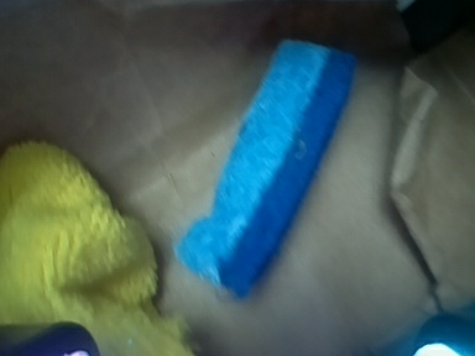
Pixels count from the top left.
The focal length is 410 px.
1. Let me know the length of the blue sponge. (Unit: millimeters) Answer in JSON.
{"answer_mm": 65}
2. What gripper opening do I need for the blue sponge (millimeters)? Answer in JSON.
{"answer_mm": 21}
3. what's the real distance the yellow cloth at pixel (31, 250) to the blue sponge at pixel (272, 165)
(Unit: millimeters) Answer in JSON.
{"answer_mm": 55}
